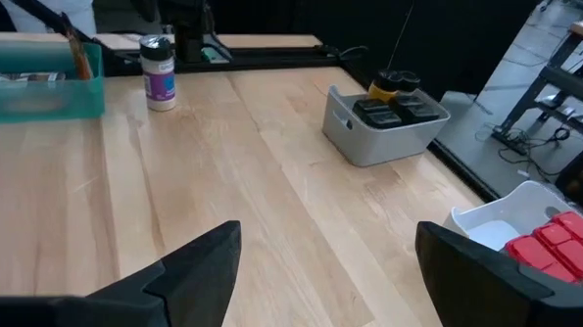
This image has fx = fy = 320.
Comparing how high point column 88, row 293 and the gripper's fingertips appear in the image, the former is lower.
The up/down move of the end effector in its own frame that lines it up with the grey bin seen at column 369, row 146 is 0.073 meters down.
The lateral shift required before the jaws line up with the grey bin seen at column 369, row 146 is 0.099 meters to the right.
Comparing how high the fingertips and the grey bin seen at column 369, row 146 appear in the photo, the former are lower.
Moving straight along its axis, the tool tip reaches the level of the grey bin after 0.389 meters.
